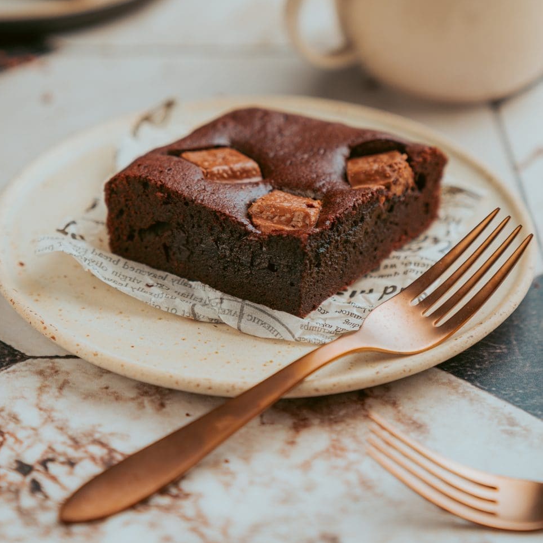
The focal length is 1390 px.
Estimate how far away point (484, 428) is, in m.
0.417
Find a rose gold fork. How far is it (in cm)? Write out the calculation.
Location: (374, 335)
Edges: (64, 519), (529, 240)
Apparent span = sqrt((529 - 64)^2 + (519 - 240)^2) = 542 px
True span ≈ 15.7 cm
Depth = focal length * true span / apparent span = 1390 * 15.7 / 542 = 40.3 cm
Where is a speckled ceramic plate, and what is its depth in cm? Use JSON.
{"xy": [175, 336], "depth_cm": 43.4}
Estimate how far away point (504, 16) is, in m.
0.541
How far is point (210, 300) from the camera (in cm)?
45.1
